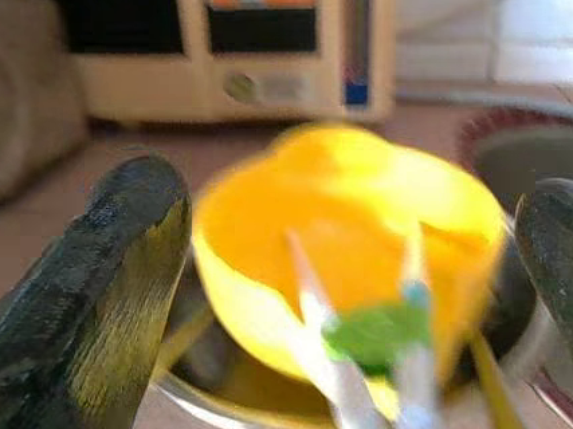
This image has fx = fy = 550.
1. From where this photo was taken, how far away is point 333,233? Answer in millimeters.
Around 236 millimeters
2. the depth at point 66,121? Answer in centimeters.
Around 34.8 centimeters
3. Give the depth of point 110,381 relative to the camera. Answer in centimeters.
Around 7.2 centimeters
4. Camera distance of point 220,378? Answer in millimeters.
Around 175 millimeters
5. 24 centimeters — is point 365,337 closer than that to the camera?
Yes
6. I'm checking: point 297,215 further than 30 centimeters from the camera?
No
